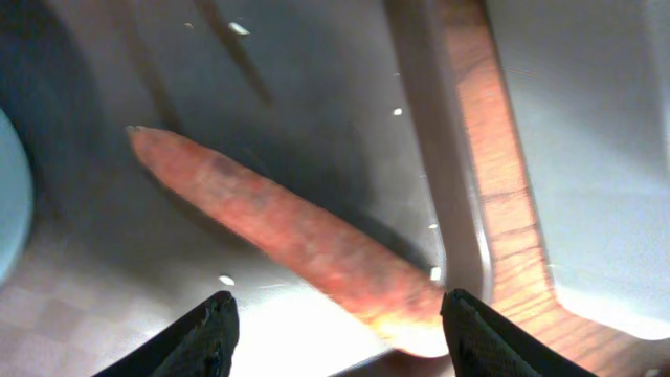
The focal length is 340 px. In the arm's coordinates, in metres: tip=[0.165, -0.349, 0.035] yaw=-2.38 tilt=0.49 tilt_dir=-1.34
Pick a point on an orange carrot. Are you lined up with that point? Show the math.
Orange carrot: at (369, 281)
Going straight down, the gripper lands at: (314, 278)
Gap right in the image: about 0.020 m
Gap up in the image: about -0.001 m
Image right, in the arm's axes = (cos(yaw), sin(yaw)) = (cos(-2.38), sin(-2.38)) = (-0.724, -0.690)
Image up, in the arm's axes = (-sin(yaw), cos(yaw)) = (0.690, -0.724)
Move = gap right * image right + gap up * image up = 0.020 * (-0.724, -0.690) + (-0.001) * (0.690, -0.724) = (-0.015, -0.013) m
New position = tip + move = (0.165, -0.349) + (-0.015, -0.013) = (0.150, -0.362) m
Distance to move = sqrt((-0.015)^2 + (-0.013)^2) = 0.01985 m
Lined up (within 0.02 m)? 0.01985 < 0.02, so yes
